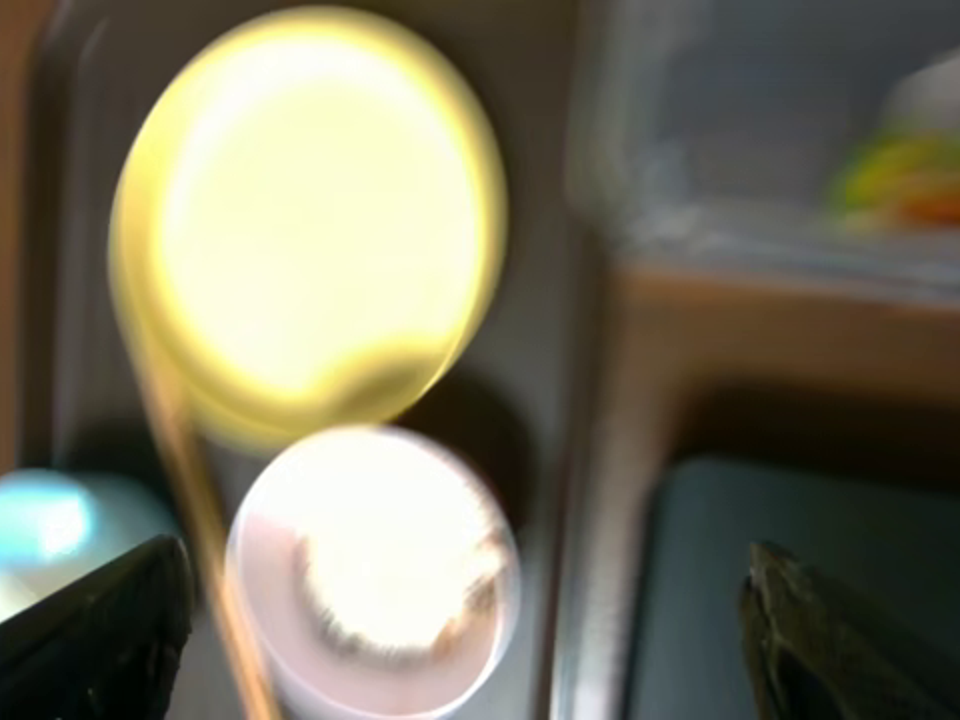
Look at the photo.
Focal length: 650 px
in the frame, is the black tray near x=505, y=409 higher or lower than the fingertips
The black tray near x=505, y=409 is higher in the frame.
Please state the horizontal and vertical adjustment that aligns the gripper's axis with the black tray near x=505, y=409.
It's 2.0 cm right and 6.7 cm down.
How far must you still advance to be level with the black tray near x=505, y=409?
About 17.7 cm.
